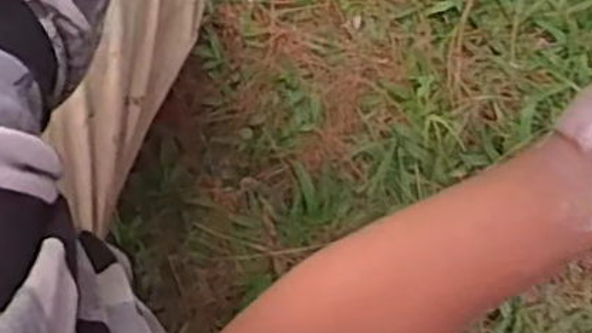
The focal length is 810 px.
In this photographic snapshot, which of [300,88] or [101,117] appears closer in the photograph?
[101,117]

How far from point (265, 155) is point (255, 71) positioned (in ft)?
0.27

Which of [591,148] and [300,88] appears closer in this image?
[591,148]

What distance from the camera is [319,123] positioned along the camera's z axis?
799 millimetres

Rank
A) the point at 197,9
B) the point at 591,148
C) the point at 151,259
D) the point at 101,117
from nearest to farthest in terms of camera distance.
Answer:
the point at 591,148, the point at 101,117, the point at 197,9, the point at 151,259

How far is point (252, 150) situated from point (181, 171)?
73 millimetres

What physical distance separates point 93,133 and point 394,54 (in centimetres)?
34.6

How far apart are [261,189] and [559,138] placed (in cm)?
42.5

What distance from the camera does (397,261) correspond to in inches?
17.92

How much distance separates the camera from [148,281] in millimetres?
794

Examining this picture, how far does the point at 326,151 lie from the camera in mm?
796

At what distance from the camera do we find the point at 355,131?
2.627 feet

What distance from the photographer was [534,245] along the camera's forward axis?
1.355 feet

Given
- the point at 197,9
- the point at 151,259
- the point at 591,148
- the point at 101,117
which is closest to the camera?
the point at 591,148

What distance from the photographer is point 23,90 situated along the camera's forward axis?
0.16 m

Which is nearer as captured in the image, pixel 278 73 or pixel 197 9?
pixel 197 9

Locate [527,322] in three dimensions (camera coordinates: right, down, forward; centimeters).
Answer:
(22.1, 14.9, 80.7)

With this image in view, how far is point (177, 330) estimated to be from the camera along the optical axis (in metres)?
0.79

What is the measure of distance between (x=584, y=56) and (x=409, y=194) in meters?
0.22

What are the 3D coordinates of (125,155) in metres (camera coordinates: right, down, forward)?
(-0.125, -0.008, 0.588)

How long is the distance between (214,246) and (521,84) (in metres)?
0.34

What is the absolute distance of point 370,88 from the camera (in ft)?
2.62

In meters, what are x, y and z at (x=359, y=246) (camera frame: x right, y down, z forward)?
(0.035, 0.045, 0.462)
